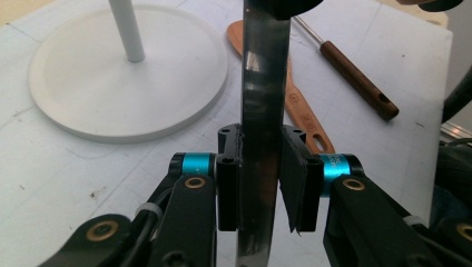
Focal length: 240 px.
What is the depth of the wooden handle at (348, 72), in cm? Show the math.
Physical size ~ 12.4 cm
Opposite edges: (321, 45), (393, 116)
Size in pixels = sqrt((393 - 321)**2 + (116 - 45)**2) = 101 px
Distance from the camera = focal length * physical size / size in pixels = 240 * 12.4 / 101 = 29.5 cm
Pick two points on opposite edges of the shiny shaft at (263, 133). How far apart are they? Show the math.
Physical size ~ 1.4 cm
Opposite edges: (242, 133), (280, 134)
Size in pixels = sqrt((280 - 242)**2 + (134 - 133)**2) = 38 px
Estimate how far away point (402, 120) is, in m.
0.277
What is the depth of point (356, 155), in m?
0.246
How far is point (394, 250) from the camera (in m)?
0.046
